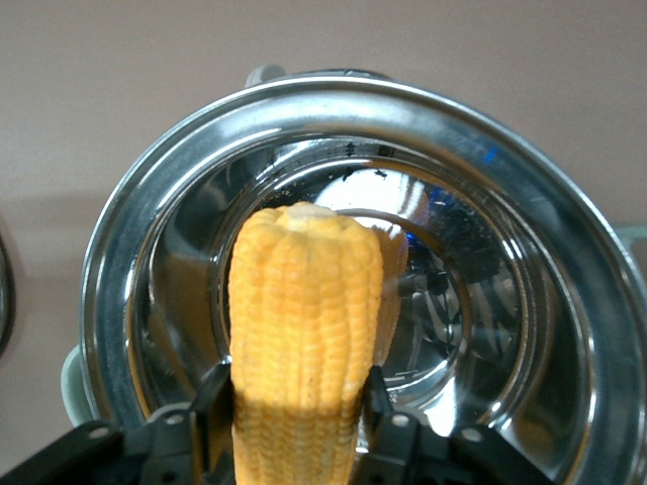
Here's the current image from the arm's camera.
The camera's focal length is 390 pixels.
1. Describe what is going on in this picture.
A black gripper is holding an ear of yellow corn over a round, shiny silver bowl or pan. The bowl sits on a plain beige surface, and the corn is reflected in its polished inside. Parts of other objects peek out at the left and right.
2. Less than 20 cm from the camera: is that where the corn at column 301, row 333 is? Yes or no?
yes
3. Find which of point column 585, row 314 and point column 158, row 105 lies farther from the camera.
point column 158, row 105
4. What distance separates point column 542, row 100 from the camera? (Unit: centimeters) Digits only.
23.7
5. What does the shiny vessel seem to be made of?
Metal, probably stainless steel
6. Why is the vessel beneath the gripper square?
It isn't square; it's round.
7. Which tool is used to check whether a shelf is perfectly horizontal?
A spirit level
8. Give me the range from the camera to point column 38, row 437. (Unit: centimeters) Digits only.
40.3
